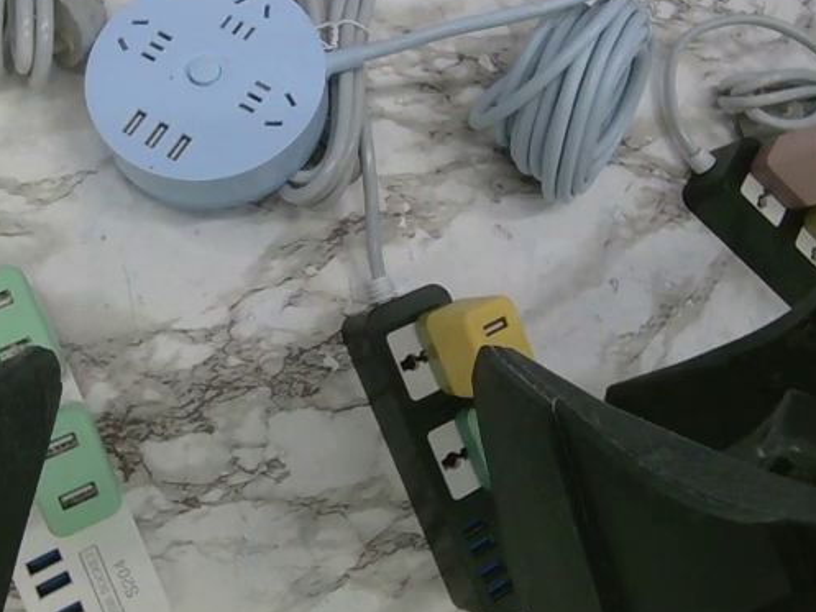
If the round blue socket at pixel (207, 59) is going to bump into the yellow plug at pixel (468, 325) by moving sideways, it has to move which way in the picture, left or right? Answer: right
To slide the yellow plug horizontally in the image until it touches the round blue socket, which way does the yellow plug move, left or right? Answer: left
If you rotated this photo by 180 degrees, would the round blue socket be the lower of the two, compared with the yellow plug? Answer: yes
